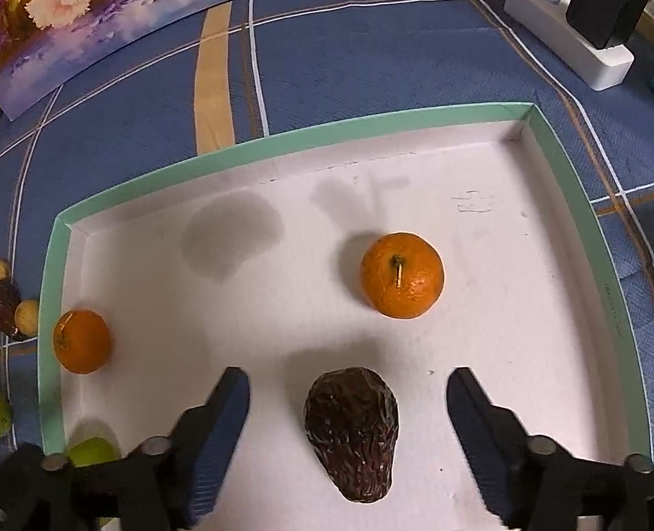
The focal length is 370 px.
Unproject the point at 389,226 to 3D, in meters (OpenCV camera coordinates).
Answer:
(0.031, -0.019, 0.178)

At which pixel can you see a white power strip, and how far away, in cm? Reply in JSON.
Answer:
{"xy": [568, 30], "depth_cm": 18.5}

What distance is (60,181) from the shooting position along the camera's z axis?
9.21 inches

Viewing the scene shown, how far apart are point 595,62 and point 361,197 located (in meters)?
0.206

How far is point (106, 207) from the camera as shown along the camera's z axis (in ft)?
0.625

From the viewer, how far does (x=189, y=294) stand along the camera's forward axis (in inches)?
7.16

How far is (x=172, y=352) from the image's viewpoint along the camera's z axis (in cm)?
17.3

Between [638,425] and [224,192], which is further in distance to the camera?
[224,192]

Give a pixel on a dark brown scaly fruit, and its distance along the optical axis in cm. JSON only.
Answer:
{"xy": [352, 434], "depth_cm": 12.0}

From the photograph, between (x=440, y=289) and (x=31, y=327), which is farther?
(x=31, y=327)

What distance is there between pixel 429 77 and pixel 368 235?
0.120 meters

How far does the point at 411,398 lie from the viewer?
149mm

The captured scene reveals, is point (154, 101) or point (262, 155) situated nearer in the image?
point (262, 155)

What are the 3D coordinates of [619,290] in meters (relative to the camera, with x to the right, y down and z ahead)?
(0.126, 0.010, 0.121)

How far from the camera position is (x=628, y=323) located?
0.380ft

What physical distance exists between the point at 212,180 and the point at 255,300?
0.071m

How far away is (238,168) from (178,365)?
10.7 cm

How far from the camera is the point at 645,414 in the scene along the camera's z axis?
10.1 cm

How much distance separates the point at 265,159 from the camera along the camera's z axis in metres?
0.185
